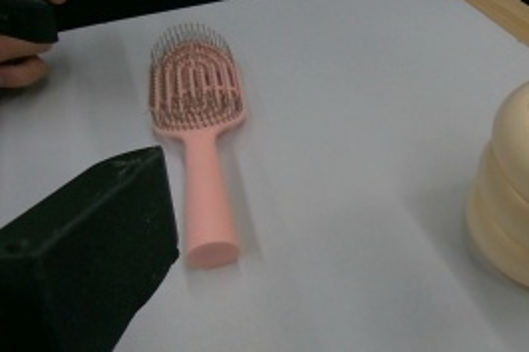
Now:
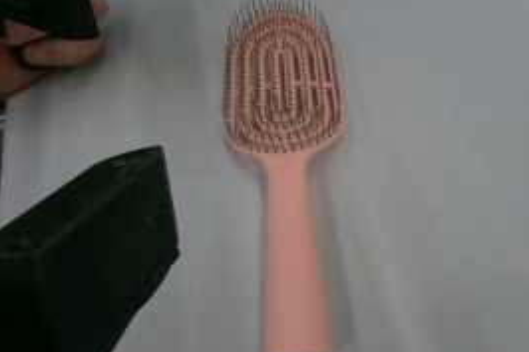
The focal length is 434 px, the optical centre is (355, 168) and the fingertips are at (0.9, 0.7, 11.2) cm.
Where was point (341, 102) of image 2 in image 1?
[242, 99]
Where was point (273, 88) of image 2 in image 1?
[189, 92]
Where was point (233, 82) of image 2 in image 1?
[157, 90]
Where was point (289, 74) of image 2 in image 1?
[201, 82]
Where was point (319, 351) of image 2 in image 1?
[227, 240]
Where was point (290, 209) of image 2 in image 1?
[203, 161]
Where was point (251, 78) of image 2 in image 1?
[171, 87]
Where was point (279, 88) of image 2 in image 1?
[193, 92]
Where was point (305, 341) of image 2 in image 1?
[216, 234]
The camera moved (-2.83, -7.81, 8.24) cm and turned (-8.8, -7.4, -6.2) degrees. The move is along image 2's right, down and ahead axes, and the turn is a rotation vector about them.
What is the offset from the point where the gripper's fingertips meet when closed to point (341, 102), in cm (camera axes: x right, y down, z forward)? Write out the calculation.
In image 1: (242, 99)
Lens distortion: small
With the camera's turn undone = (242, 99) rotated by (8.8, 7.4, 6.2) degrees = (309, 22)
Disparity in y = 22 - 102 = -80 px
Pixels from centre = 22 - 168 = -146 px
Depth = (focal length * move down - pixels from centre * move ahead) / disparity = (434 * (-7.81) - (-146) * 8.24) / (-80) = (-3389.54 - (-1203.04)) / (-80) = -2186.5 / (-80) = 27.3 cm
Right of the camera = (x - centre x) * depth / focal length = (341 - 355) * 27.3 / 434 = -0.9 cm
Down from the camera = (y - centre y) * depth / focal length = (102 - 168) * 27.3 / 434 = -4.2 cm
Offset = (right, down, depth) - fingertips = (-0.9, -4.2, 27.3) - (0.9, 0.7, 11.2) = (-1.8, -4.9, 16.1) cm
Between the fingers? no
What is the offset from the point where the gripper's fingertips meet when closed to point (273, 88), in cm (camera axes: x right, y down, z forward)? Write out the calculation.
In image 1: (189, 92)
Lens distortion: small
With the camera's turn undone = (189, 92) rotated by (8.8, 7.4, 6.2) degrees = (258, 10)
Disparity in y = 10 - 88 = -78 px
Pixels from centre = 10 - 168 = -158 px
Depth = (focal length * move down - pixels from centre * move ahead) / disparity = (434 * (-7.81) - (-158) * 8.24) / (-78) = (-3389.54 - (-1301.92)) / (-78) = -2087.62 / (-78) = 26.8 cm
Right of the camera = (x - centre x) * depth / focal length = (273 - 355) * 26.8 / 434 = -5.1 cm
Down from the camera = (y - centre y) * depth / focal length = (88 - 168) * 26.8 / 434 = -4.9 cm
Offset = (right, down, depth) - fingertips = (-5.1, -4.9, 26.8) - (0.9, 0.7, 11.2) = (-6.0, -5.6, 15.6) cm
Between the fingers? no
